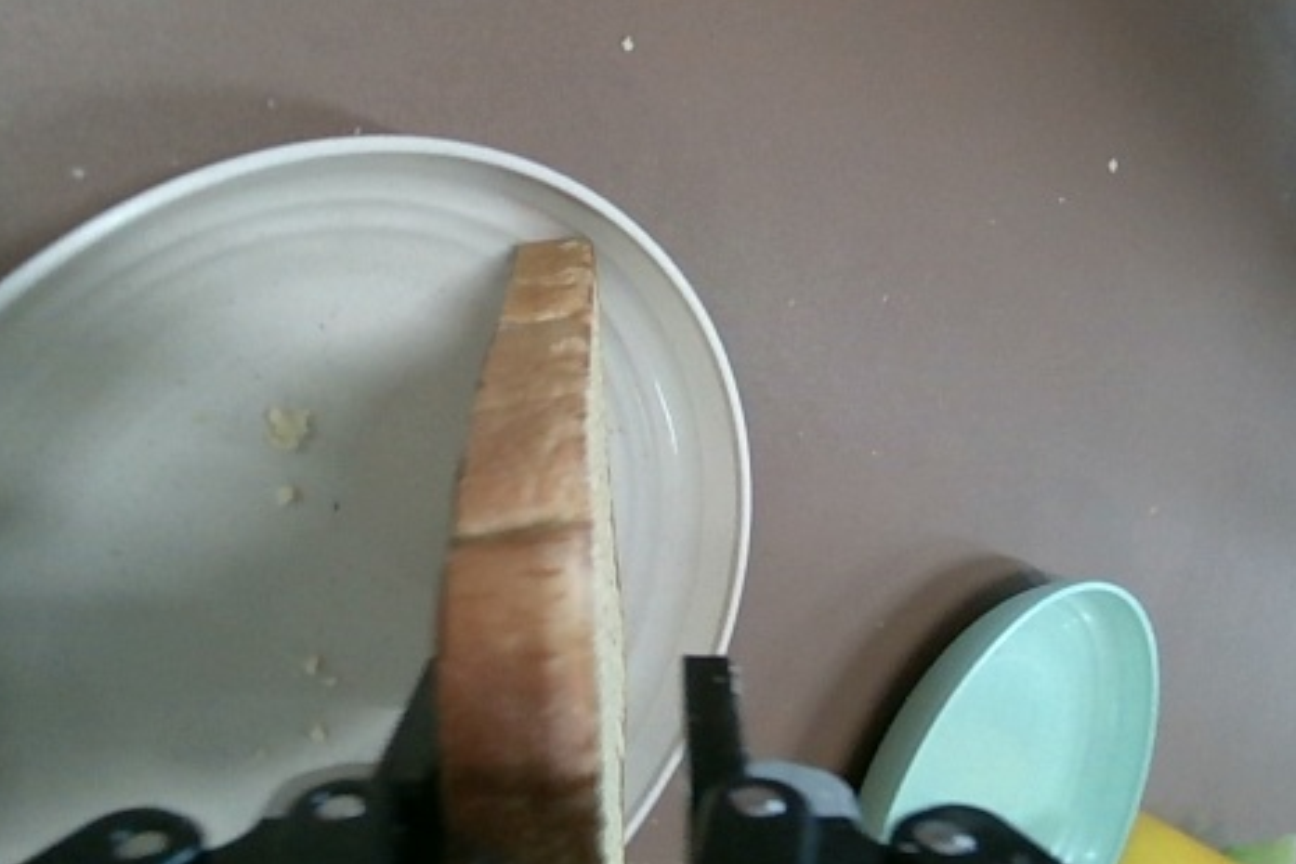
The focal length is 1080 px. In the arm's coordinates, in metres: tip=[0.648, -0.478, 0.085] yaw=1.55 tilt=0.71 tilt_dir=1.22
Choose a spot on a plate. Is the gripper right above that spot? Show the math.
Plate: pixel (76, 592)
Going straight down, the gripper lands at: (352, 526)
Gap right in the image ≈ -0.052 m
Gap up in the image ≈ 0.005 m, after correcting for the viewing angle (in raw pixels, the point is below the landing spot)
Image right, in the arm's axes = (cos(yaw), sin(yaw)) = (cos(1.55), sin(1.55)) = (0.021, 1.000)
Image up, in the arm's axes = (-sin(yaw), cos(yaw)) = (-1.000, 0.021)
Move = gap right * image right + gap up * image up = -0.052 * (0.021, 1.000) + 0.005 * (-1.000, 0.021) = (-0.006, -0.052) m
New position = tip + move = (0.648, -0.478) + (-0.006, -0.052) = (0.642, -0.530) m
Length of the move = sqrt((-0.006)^2 + (-0.052)^2) = 0.052 m
Lined up (within 0.02 m)? 0.052 >= 0.02, so no
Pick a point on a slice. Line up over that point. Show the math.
Slice: pixel (530, 681)
Going straight down, the gripper lands at: (352, 526)
Gap right in the image ≈ -0.026 m, after correcting for the viewing angle (in raw pixels, the point is right of the landing spot)
Gap up in the image ≈ 0.035 m, after correcting for the viewing angle (in raw pixels, the point is below the landing spot)
Image right, in the arm's axes = (cos(yaw), sin(yaw)) = (cos(1.55), sin(1.55)) = (0.021, 1.000)
Image up, in the arm's axes = (-sin(yaw), cos(yaw)) = (-1.000, 0.021)
Move = gap right * image right + gap up * image up = -0.026 * (0.021, 1.000) + 0.035 * (-1.000, 0.021) = (-0.036, -0.025) m
New position = tip + move = (0.648, -0.478) + (-0.036, -0.025) = (0.612, -0.503) m
Length of the move = sqrt((-0.036)^2 + (-0.025)^2) = 0.044 m
Already lined up (within 0.02 m)? 0.044 >= 0.02, so no
